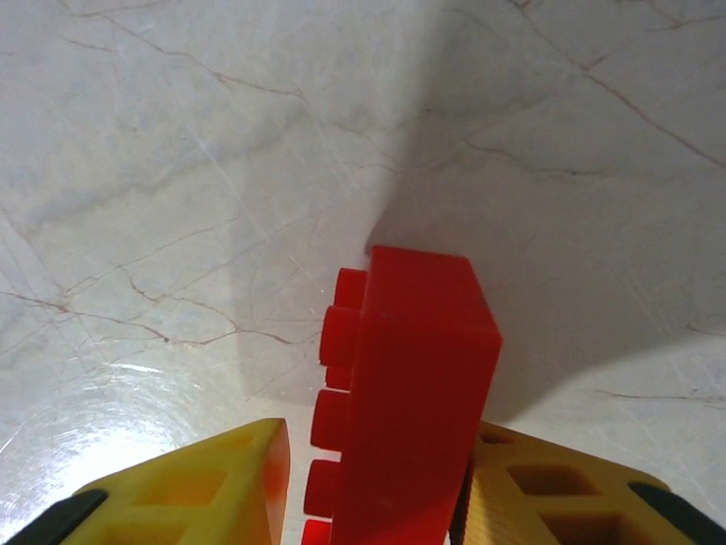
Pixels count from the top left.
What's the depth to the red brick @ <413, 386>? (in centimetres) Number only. 6.2
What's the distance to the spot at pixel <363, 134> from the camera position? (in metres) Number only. 0.080
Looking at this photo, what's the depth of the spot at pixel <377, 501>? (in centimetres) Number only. 7.1
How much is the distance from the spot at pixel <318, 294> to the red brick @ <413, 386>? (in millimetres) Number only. 36
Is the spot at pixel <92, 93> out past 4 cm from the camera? yep
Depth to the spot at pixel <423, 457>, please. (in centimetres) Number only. 6.7
